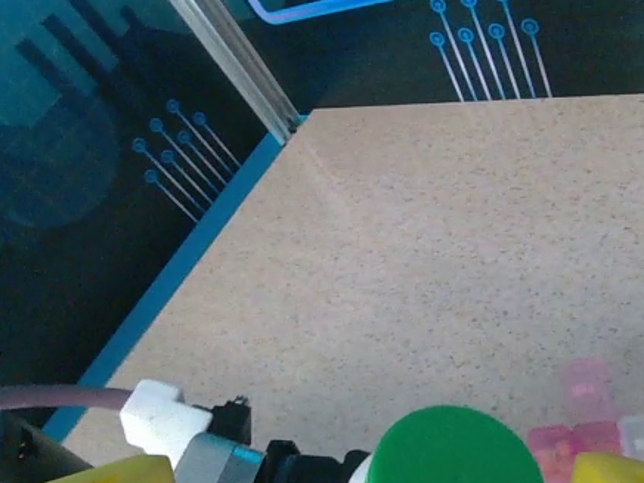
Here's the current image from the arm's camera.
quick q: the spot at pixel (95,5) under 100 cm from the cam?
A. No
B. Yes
B. Yes
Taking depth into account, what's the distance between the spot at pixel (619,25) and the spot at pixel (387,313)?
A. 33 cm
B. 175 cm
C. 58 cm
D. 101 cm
A. 33 cm
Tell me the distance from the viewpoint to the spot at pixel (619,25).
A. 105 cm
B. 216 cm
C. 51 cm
C. 51 cm
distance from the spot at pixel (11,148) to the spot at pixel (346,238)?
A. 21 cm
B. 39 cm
B. 39 cm
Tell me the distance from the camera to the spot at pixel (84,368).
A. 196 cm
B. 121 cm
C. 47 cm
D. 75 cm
D. 75 cm
